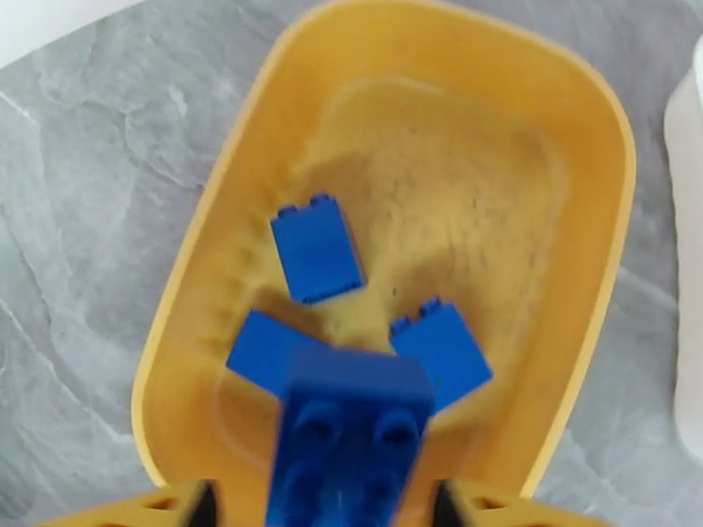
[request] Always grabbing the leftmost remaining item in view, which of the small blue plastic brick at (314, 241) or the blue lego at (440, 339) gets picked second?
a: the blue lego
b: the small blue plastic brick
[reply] a
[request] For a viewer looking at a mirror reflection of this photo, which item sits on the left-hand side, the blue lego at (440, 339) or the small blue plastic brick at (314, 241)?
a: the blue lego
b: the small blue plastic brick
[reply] a
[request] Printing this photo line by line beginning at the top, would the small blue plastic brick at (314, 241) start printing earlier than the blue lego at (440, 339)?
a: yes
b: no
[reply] a
